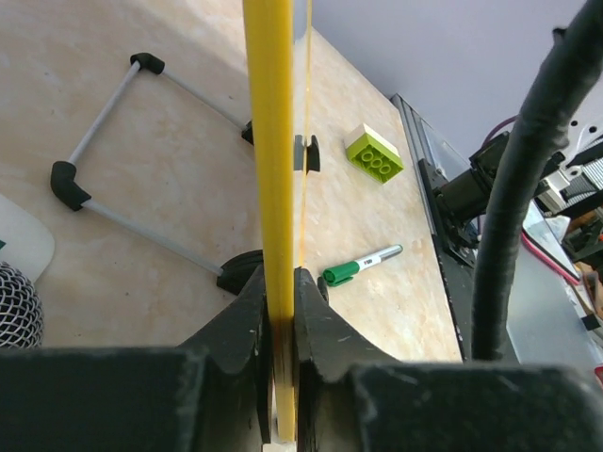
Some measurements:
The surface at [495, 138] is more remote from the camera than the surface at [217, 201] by 25.0 centimetres.
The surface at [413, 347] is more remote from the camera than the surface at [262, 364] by 25.3 centimetres.
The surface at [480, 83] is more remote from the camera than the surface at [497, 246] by 70.9 centimetres.
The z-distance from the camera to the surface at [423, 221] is 53.3 centimetres.
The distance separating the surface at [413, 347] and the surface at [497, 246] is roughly 28.5 centimetres.
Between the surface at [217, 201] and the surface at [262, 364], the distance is 18.8 centimetres.
